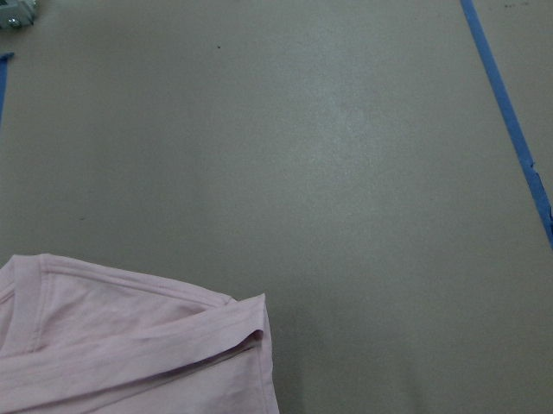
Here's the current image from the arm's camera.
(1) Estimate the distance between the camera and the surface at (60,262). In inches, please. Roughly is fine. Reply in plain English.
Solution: Looks like 11 inches.
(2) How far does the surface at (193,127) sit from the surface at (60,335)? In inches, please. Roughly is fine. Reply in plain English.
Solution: I'd say 7 inches.
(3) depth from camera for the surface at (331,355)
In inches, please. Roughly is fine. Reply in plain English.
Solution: That's 10 inches.
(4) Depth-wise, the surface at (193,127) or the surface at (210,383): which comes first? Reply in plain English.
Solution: The surface at (210,383) sits closer.
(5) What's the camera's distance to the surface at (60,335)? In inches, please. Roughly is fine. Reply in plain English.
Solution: 10 inches, roughly.
